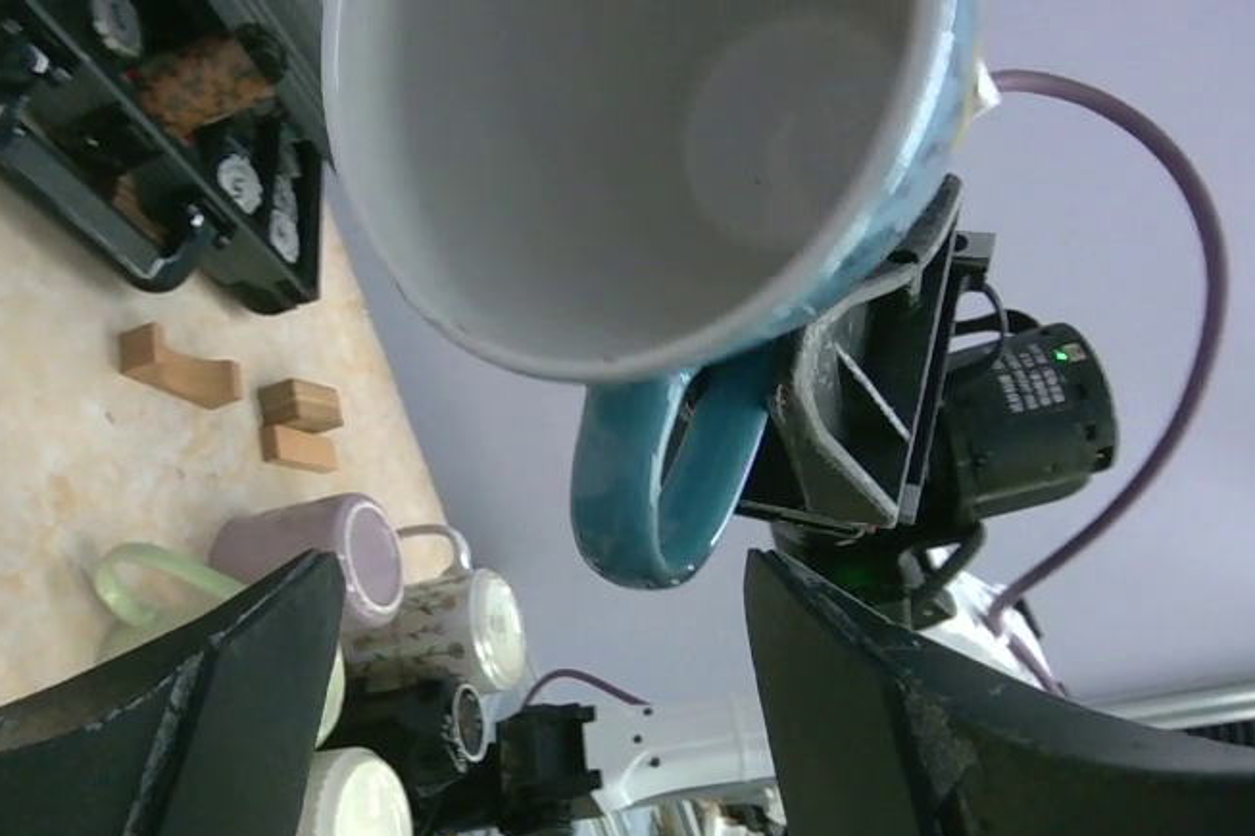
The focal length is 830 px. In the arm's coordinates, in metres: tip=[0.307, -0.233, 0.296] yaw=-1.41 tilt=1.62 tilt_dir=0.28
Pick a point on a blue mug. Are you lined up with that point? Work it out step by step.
Blue mug: pixel (637, 172)
Spot straight below the gripper: (540, 569)
Gap right in the image ≈ -0.050 m, ignoring height (the point only appears right of the landing spot because of the viewpoint)
Gap up in the image ≈ 0.026 m
Image right, in the arm's axes = (cos(yaw), sin(yaw)) = (cos(-1.41), sin(-1.41)) = (0.160, -0.987)
Image up, in the arm's axes = (-sin(yaw), cos(yaw)) = (0.987, 0.160)
Move = gap right * image right + gap up * image up = -0.050 * (0.160, -0.987) + 0.026 * (0.987, 0.160) = (0.018, 0.054) m
Goal = tip + move = (0.307, -0.233) + (0.018, 0.054) = (0.325, -0.179) m
Distance to move = sqrt(0.018^2 + 0.054^2) = 0.057 m
Lined up (within 0.02 m)? 0.057 >= 0.02, so no
